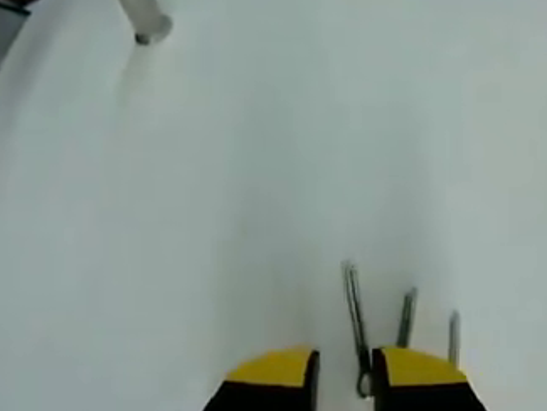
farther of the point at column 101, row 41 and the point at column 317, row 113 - The point at column 101, row 41.
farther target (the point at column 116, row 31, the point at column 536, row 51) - The point at column 116, row 31.
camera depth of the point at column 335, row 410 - 0.12 meters.
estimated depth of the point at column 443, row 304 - 0.12 meters.
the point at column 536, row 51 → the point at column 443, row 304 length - 0.16 meters.
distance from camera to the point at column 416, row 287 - 0.13 meters.
